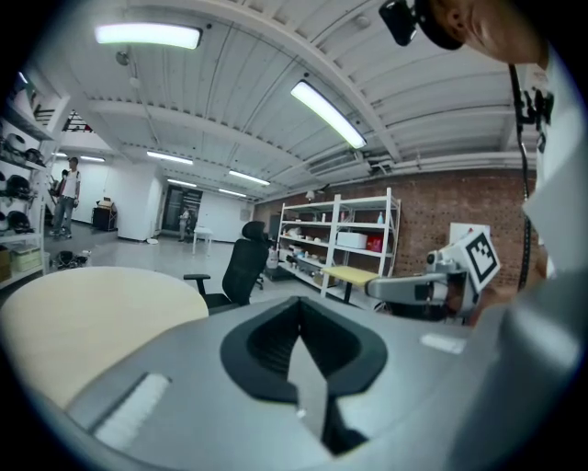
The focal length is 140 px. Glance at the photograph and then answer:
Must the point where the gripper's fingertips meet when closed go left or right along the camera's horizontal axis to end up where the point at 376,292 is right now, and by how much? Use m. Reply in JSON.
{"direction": "right", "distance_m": 0.095}

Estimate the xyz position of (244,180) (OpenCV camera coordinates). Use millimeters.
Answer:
(-1844, -1762, 4816)

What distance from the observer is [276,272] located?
10.223ft

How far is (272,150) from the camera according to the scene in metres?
2.585

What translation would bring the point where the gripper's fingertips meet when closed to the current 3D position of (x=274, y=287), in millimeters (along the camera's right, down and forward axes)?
(-407, 1112, 2462)

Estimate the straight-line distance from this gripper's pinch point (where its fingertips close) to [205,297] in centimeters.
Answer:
133.9

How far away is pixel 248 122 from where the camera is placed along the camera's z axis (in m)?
1.935

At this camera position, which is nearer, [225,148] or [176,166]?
[225,148]

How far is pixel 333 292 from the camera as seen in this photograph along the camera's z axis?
2.276 metres

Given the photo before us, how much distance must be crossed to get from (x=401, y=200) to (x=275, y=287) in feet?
9.477

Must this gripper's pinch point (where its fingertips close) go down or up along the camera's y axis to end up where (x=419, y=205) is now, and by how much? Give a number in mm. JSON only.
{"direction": "up", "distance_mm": 433}

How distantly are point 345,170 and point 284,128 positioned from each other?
143.5 centimetres

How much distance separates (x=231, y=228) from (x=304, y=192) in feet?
12.451

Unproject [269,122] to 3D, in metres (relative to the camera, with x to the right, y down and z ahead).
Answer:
(-0.411, -1.739, 1.938)

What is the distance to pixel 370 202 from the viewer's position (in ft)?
6.851

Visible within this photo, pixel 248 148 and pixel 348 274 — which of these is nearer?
pixel 348 274

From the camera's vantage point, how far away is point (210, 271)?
2.768 metres

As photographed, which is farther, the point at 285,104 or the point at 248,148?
the point at 248,148

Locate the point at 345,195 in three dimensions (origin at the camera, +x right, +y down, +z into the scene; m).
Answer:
(1.195, -0.764, 3.063)

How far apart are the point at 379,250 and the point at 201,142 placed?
4080mm

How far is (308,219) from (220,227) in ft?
13.828

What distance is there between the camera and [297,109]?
62.70 inches

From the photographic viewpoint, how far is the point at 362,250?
6.556ft

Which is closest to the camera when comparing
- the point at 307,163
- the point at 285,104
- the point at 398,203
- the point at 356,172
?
the point at 285,104

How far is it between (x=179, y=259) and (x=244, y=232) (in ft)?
10.460

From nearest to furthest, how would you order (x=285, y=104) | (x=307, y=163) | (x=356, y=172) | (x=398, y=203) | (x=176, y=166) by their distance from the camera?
(x=285, y=104)
(x=398, y=203)
(x=356, y=172)
(x=307, y=163)
(x=176, y=166)

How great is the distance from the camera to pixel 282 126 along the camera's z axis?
2.006 m
